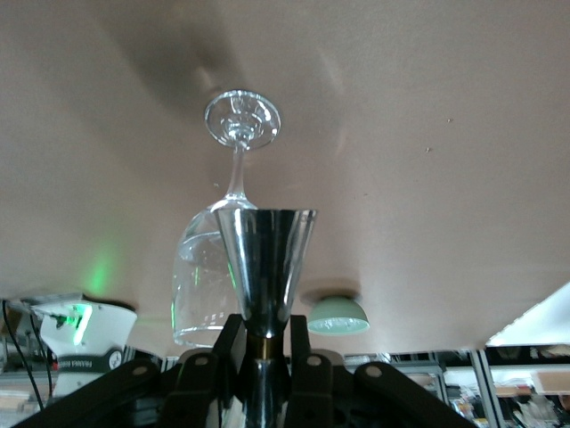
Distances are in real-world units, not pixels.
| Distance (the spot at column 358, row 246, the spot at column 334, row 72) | 315mm |
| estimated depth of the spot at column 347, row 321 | 719mm |
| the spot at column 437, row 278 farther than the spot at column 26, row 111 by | 340mm |
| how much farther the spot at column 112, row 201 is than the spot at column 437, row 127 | 105mm |
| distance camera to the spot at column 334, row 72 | 275mm |
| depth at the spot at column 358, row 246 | 536mm |
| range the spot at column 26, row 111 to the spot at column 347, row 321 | 629mm |
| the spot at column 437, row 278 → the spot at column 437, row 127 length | 405mm |
